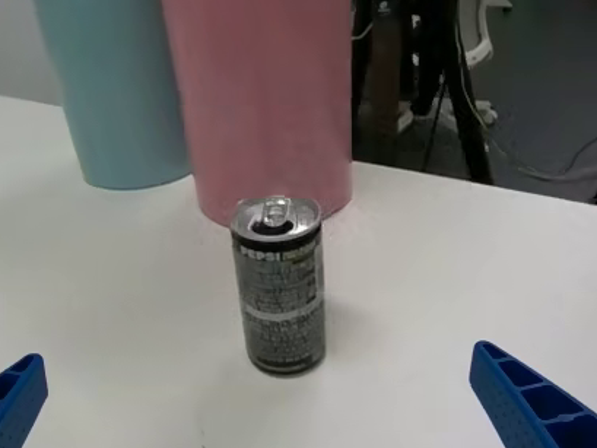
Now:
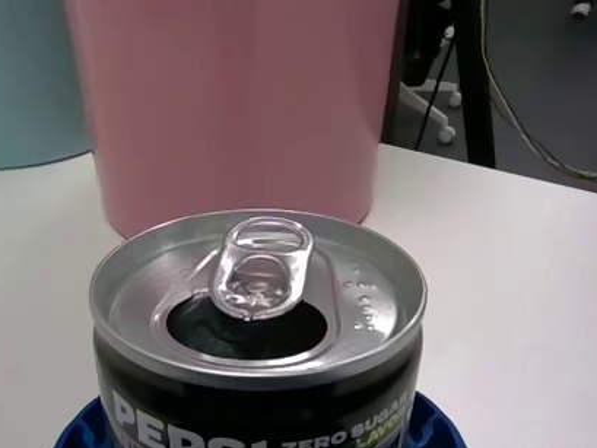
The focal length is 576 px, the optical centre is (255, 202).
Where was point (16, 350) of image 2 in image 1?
[168, 271]
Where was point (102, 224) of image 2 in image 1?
[200, 214]
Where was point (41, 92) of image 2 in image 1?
[160, 143]
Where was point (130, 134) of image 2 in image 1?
[217, 164]
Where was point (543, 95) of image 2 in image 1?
[573, 109]
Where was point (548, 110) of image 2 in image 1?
[576, 123]
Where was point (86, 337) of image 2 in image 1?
[200, 264]
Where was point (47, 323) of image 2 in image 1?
[180, 259]
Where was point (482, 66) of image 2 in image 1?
[466, 99]
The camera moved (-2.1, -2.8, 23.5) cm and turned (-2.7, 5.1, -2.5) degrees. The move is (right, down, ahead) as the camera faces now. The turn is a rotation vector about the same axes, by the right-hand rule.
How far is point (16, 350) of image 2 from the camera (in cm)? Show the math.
In image 1: (168, 271)
Lens distortion: small
With the camera's turn undone = (168, 271) rotated by (2.7, -5.1, 2.5) degrees = (113, 240)
Shift in y = 240 - 350 = -110 px
Pixels from centre = 240 - 202 = 38 px
Depth = (focal length * move down - pixels from centre * move ahead) / shift = (576 * (-2.8) - 38 * 23.5) / (-110) = (-1612.8 - 893) / (-110) = -2505.8 / (-110) = 22.8 cm
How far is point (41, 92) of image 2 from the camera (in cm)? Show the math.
In image 1: (160, 143)
Lens distortion: small
With the camera's turn undone = (160, 143) rotated by (2.7, -5.1, 2.5) degrees = (109, 109)
Shift in x = 109 - 41 = 68 px
Pixels from centre = 109 - 255 = -146 px
Depth = (focal length * move right - pixels from centre * move ahead) / shift = (576 * (-2.1) - (-146) * 23.5) / 68 = (-1209.6 - (-3431)) / 68 = 2221.4 / 68 = 32.7 cm
